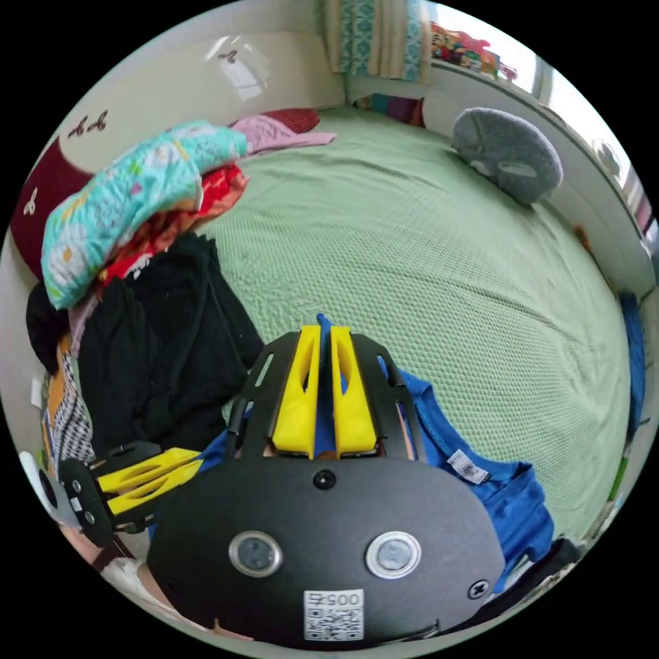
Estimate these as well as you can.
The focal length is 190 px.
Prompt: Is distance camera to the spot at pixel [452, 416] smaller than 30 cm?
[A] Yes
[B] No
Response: [A] Yes

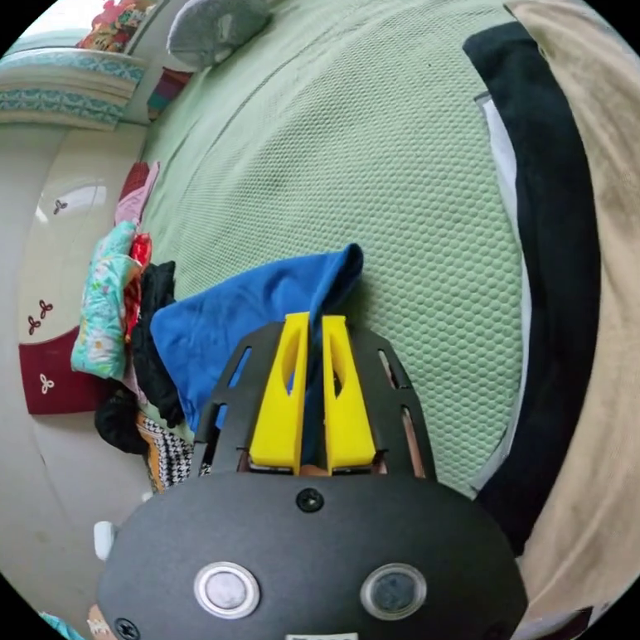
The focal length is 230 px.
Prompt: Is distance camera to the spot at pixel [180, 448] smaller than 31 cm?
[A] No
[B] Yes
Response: [A] No

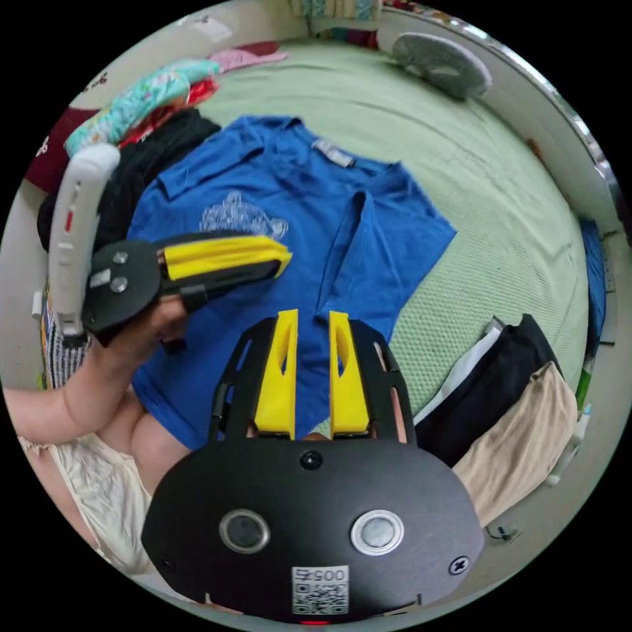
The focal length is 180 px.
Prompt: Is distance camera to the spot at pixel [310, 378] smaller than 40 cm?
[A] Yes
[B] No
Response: [A] Yes

